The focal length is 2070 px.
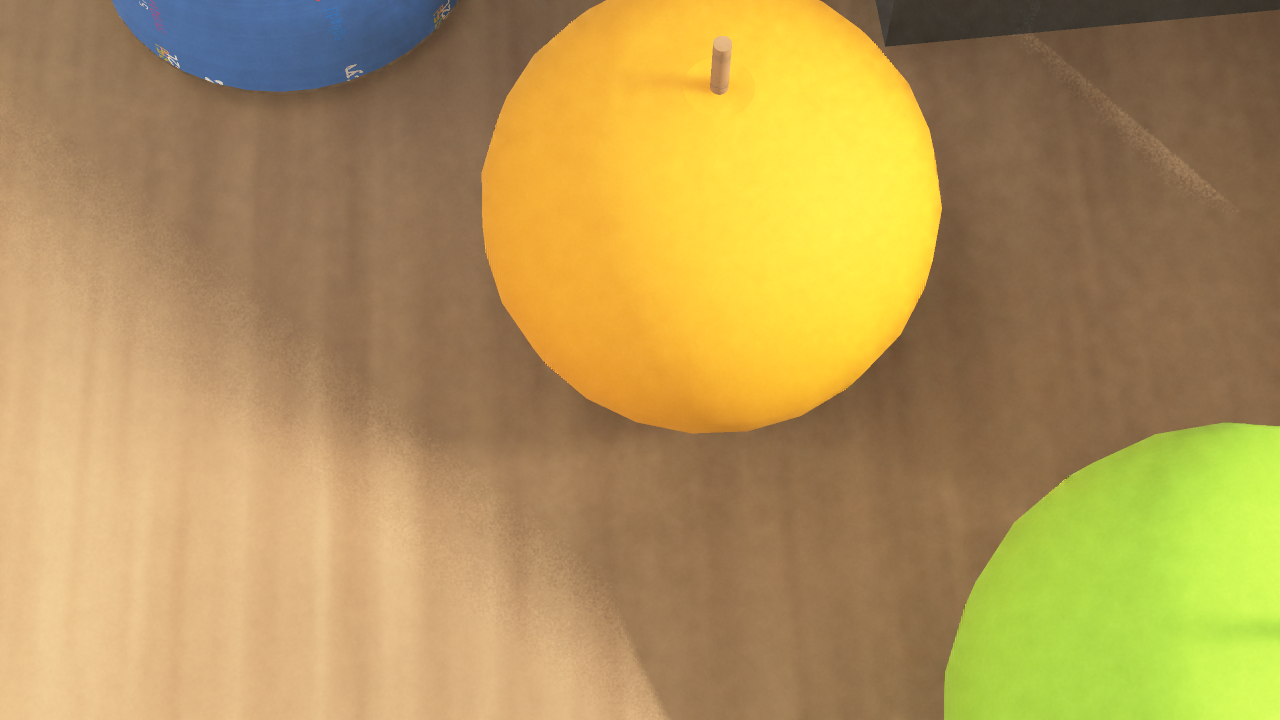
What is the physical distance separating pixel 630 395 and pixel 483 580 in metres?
0.042

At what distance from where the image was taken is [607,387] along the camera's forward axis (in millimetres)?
295

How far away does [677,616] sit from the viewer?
31.2 centimetres

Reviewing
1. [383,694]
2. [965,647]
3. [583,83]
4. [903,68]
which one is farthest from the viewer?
[903,68]

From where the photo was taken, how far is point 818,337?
28.4cm

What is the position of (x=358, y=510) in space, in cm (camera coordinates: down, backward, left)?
(2.3, -31.9, 4.4)

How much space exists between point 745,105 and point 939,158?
3.11 inches

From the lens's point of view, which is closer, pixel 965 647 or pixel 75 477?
pixel 965 647

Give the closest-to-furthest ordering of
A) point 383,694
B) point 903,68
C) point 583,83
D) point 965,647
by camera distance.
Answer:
1. point 965,647
2. point 583,83
3. point 383,694
4. point 903,68

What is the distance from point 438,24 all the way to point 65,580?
11.2 cm

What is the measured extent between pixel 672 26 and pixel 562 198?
0.029 m

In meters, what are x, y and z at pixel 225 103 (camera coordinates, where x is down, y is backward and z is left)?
(-0.044, -0.352, 0.071)

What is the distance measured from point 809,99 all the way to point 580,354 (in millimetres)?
48

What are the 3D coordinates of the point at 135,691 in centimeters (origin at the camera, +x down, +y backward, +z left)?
(4.9, -30.6, 7.5)

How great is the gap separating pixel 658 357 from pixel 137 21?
120mm

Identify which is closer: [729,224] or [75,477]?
[729,224]

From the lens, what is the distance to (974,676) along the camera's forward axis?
260mm

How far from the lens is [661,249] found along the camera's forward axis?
27.6 centimetres

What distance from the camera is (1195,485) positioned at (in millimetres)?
251

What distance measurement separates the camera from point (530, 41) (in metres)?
0.358

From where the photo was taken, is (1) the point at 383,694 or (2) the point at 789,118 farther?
(1) the point at 383,694

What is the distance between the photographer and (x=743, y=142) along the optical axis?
0.908 feet

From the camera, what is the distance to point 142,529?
0.318m
